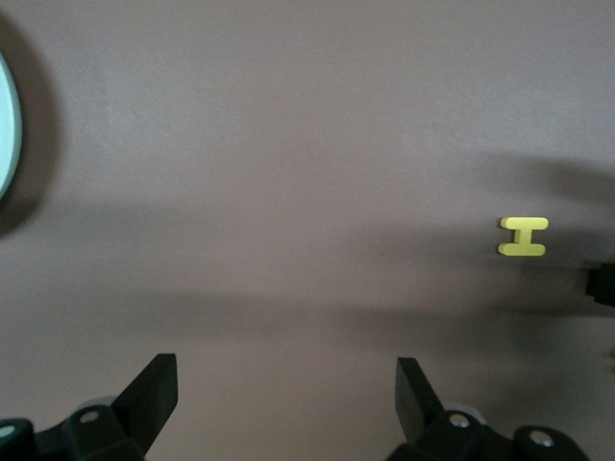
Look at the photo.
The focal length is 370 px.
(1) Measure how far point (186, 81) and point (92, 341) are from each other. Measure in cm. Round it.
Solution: 22 cm
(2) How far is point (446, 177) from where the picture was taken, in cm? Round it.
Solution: 28 cm
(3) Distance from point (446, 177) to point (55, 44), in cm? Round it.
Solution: 30 cm
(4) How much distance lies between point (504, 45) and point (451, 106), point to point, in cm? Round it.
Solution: 6 cm
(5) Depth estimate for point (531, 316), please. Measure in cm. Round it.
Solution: 30 cm
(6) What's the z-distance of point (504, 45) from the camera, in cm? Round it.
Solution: 27 cm
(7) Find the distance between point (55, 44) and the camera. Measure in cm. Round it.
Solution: 27 cm
